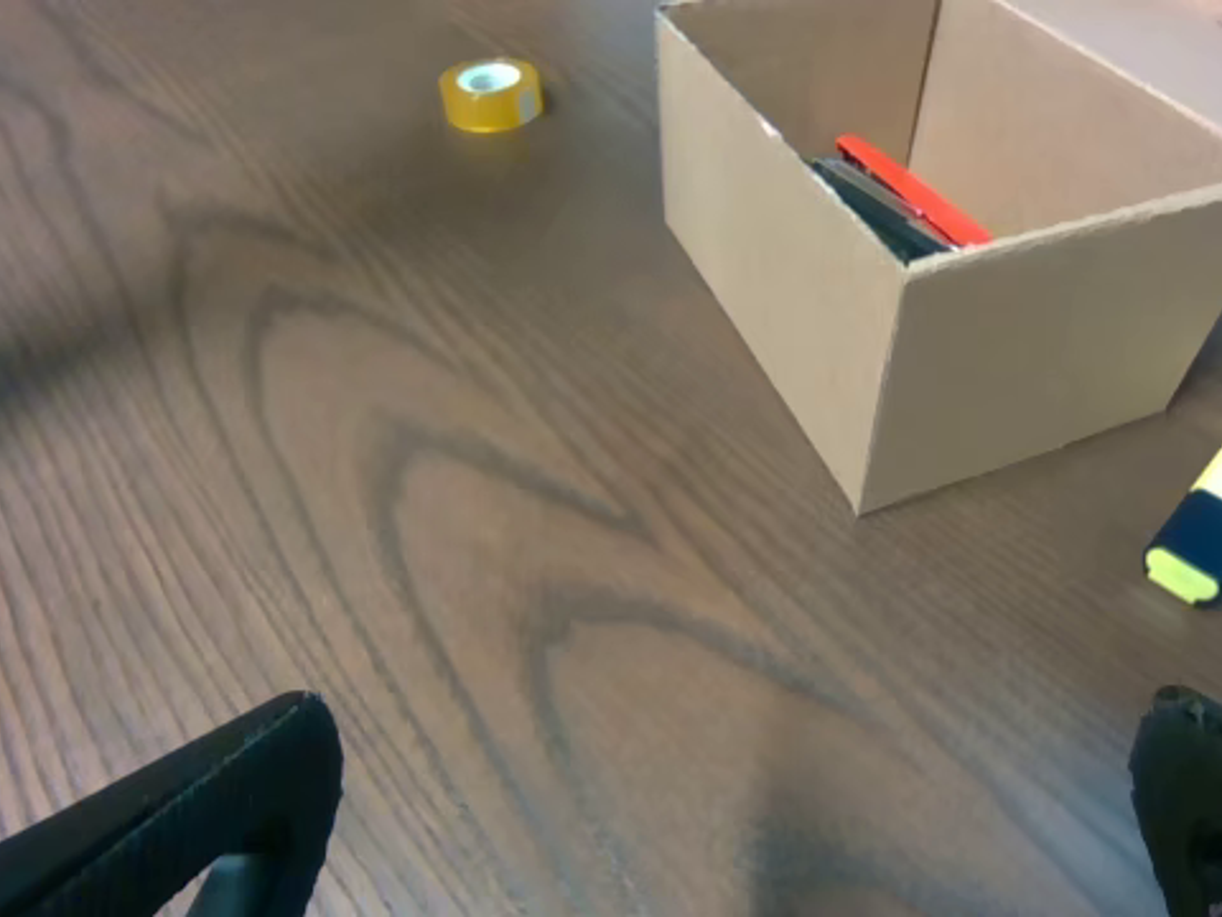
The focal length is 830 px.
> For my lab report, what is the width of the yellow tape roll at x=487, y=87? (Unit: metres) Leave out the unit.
0.055
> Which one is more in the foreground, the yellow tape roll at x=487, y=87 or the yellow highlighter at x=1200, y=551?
yellow highlighter
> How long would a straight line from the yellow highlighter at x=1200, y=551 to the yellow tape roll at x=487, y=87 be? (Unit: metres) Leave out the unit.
0.412
